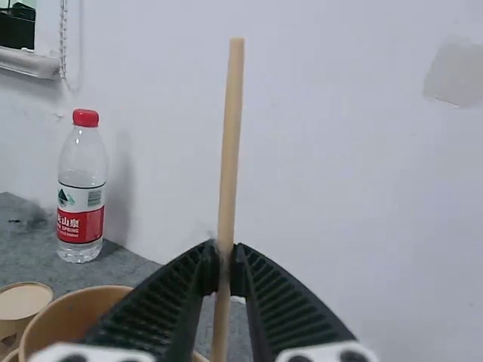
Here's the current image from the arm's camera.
Range to the bottle? 48.2 centimeters
I'd like the real length of the bottle, please. 22.4 centimeters
